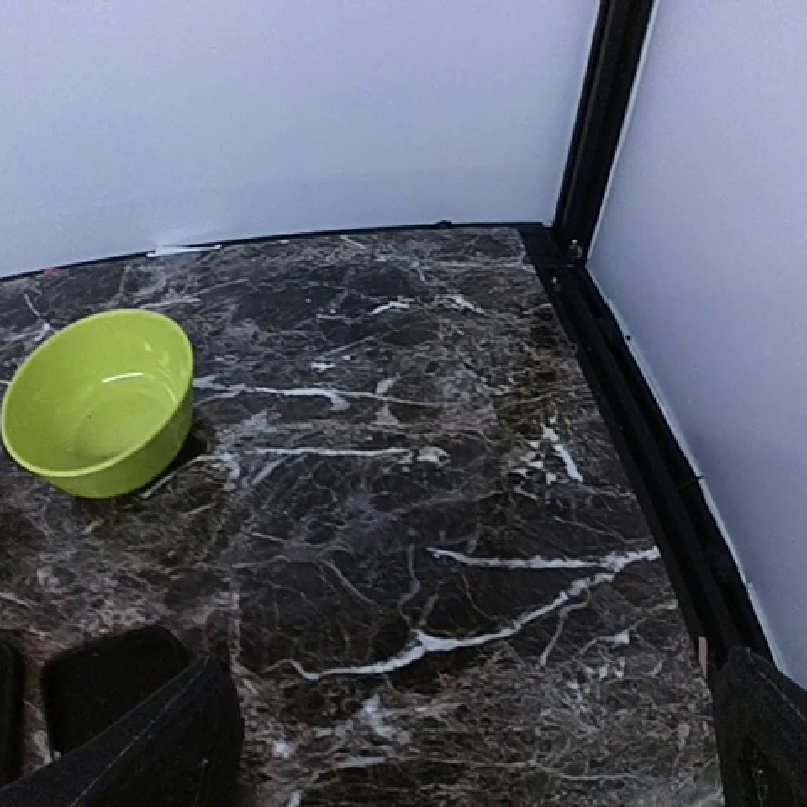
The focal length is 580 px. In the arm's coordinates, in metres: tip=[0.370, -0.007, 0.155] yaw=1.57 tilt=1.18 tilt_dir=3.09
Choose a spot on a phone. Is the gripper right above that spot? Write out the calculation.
Phone: pixel (94, 681)
Where the gripper would land: (436, 772)
Gap right in the picture ≈ -0.154 m
Gap up in the picture ≈ 0.016 m
Picture right, in the arm's axes = (cos(yaw), sin(yaw)) = (cos(1.57), sin(1.57)) = (0.001, 1.000)
Picture up, in the arm's axes = (-sin(yaw), cos(yaw)) = (-1.000, 0.001)
Move = gap right * picture right + gap up * picture up = -0.154 * (0.001, 1.000) + 0.016 * (-1.000, 0.001) = (-0.016, -0.154) m
Target = tip + move = (0.370, -0.007) + (-0.016, -0.154) = (0.354, -0.161) m
Distance to move = sqrt((-0.016)^2 + (-0.154)^2) = 0.155 m
Lined up (within 0.02 m)? 0.155 >= 0.02, so no
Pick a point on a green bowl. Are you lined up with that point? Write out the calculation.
Green bowl: pixel (98, 407)
Where the gripper would land: (436, 772)
Gap right in the picture ≈ -0.206 m
Gap up in the picture ≈ 0.165 m
Picture right, in the arm's axes = (cos(yaw), sin(yaw)) = (cos(1.57), sin(1.57)) = (0.001, 1.000)
Picture up, in the arm's axes = (-sin(yaw), cos(yaw)) = (-1.000, 0.001)
Move = gap right * picture right + gap up * picture up = -0.206 * (0.001, 1.000) + 0.165 * (-1.000, 0.001) = (-0.165, -0.206) m
Target = tip + move = (0.370, -0.007) + (-0.165, -0.206) = (0.205, -0.213) m
Distance to move = sqrt((-0.165)^2 + (-0.206)^2) = 0.264 m
Lined up (within 0.02 m)? 0.264 >= 0.02, so no
